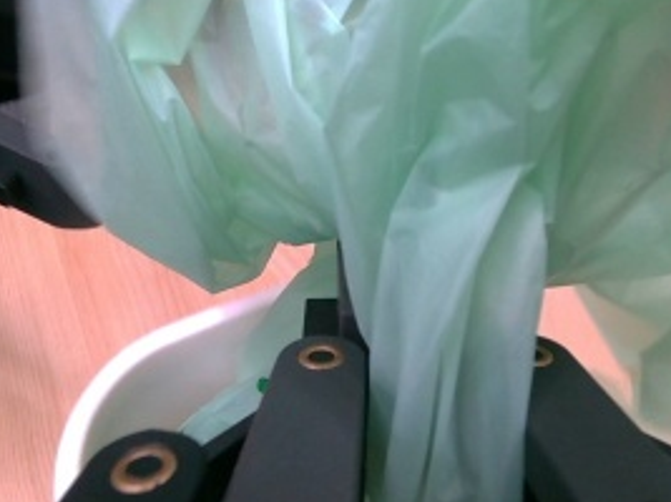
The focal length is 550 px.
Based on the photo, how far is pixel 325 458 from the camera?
5.5 centimetres

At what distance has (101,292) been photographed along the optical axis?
1.149 feet

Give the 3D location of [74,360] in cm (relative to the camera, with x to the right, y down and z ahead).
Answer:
(-15.2, 6.3, 32.1)

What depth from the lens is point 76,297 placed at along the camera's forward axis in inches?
13.72

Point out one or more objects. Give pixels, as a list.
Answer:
- bag (456, 309)

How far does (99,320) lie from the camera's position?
1.110 feet

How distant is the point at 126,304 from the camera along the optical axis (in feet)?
1.132

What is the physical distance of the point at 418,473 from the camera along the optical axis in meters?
0.066

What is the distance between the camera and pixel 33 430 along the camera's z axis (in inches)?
11.62

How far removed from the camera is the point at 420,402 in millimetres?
65

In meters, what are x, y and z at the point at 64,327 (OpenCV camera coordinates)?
(-0.164, 0.046, 0.335)
